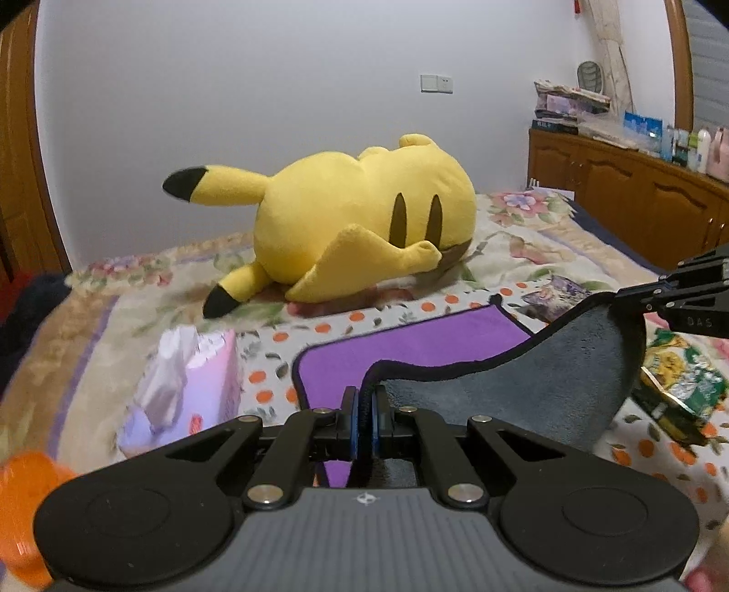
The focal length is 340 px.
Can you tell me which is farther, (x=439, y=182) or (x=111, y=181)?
(x=111, y=181)

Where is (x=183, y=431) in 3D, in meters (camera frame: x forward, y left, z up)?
(0.228, 0.146, -0.091)

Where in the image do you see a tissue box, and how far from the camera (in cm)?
(187,390), 26.3 cm

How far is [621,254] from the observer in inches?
26.44

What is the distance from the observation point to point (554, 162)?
1483 mm

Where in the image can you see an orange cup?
(23, 515)

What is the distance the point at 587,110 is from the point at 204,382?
6.584 ft

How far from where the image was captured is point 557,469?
6.3 centimetres

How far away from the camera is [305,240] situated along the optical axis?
47.0 cm

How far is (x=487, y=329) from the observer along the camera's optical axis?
1.380 feet

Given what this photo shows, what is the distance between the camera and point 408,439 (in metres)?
0.099

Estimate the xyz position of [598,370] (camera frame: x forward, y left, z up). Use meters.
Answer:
(0.227, -0.187, -0.045)

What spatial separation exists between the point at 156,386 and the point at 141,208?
151.6 cm

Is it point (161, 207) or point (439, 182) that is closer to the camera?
point (439, 182)

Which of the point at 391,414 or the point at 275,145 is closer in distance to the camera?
the point at 391,414

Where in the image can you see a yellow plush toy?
(365, 227)

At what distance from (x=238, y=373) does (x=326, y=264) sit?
0.602 ft

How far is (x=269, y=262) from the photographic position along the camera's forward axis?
0.512m

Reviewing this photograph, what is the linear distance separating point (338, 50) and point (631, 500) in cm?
167.4

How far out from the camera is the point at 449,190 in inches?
20.32
